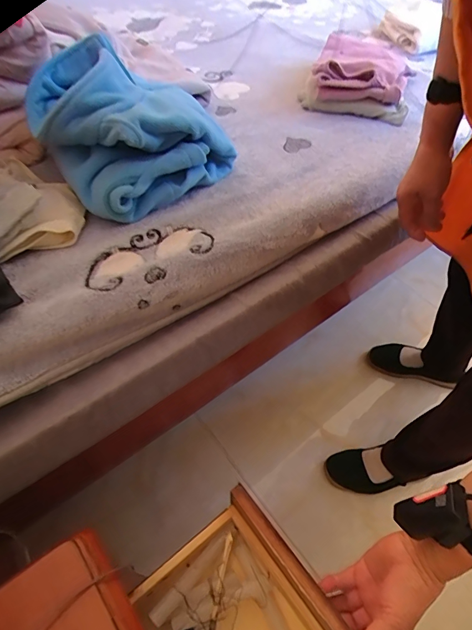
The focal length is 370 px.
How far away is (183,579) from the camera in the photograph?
44.4 cm

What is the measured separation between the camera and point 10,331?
1.295 ft

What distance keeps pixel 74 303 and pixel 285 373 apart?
2.198ft

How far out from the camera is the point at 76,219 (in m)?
0.506

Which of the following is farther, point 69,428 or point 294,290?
point 294,290

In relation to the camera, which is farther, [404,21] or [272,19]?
[272,19]

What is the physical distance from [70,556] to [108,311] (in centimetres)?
23.6

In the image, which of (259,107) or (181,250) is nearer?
(181,250)

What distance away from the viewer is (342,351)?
1.061 meters

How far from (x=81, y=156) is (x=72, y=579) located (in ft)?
1.575

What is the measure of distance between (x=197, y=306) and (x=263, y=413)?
1.707 feet

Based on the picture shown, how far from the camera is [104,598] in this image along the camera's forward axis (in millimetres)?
329

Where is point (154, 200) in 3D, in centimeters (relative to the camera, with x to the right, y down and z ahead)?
(-11.3, -16.0, 53.9)

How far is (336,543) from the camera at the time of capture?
79.1 centimetres

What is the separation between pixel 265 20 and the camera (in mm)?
1181

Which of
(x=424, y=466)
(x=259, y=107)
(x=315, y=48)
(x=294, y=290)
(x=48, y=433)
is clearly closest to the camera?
(x=48, y=433)

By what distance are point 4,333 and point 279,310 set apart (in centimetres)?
33.9

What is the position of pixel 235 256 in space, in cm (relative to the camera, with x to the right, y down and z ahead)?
(0.0, -7.8, 50.5)

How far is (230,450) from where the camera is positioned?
0.879 m

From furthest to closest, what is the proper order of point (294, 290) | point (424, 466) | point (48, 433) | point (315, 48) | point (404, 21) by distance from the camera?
point (315, 48) > point (404, 21) > point (424, 466) > point (294, 290) > point (48, 433)

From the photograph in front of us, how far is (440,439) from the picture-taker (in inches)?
26.02

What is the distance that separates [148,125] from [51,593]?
1.631 feet

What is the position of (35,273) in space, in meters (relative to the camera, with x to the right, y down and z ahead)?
(-0.232, -0.048, 0.455)
